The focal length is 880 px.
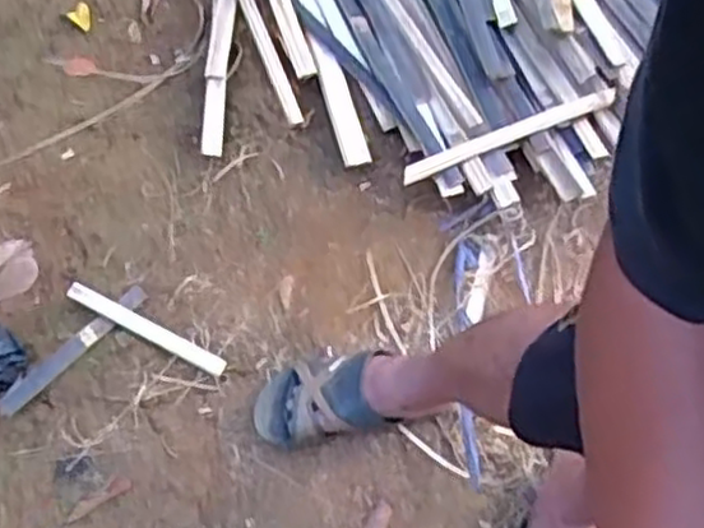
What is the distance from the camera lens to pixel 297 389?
3.908 feet

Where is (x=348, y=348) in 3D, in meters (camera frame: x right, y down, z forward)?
(-0.006, 0.118, 1.248)

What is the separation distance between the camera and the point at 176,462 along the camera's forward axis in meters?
1.17

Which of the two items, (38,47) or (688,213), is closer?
(688,213)

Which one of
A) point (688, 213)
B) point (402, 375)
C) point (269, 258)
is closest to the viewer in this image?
point (688, 213)

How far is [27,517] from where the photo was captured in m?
1.14

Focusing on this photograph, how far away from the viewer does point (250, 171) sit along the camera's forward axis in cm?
130.1

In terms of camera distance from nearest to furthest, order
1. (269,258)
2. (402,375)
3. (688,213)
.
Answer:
1. (688,213)
2. (402,375)
3. (269,258)

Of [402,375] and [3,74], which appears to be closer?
[402,375]

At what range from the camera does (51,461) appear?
1.16 meters

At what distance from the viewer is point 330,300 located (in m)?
1.26

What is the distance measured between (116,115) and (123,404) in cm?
44.6

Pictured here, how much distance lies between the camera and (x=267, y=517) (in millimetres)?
1165

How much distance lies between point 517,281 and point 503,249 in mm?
50

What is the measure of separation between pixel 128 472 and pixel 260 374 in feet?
0.71

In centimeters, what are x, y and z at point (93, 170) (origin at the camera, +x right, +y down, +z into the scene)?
(-38.7, -14.0, 129.0)

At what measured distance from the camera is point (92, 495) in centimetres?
114.4

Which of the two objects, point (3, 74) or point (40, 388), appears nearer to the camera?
point (40, 388)

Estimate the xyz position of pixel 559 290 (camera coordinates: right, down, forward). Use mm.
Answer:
(298, 36, 1313)

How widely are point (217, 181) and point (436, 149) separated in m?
0.33

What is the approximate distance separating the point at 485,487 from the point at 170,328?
47.4 cm

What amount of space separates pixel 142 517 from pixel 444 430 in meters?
0.41

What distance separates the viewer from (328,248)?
50.45 inches
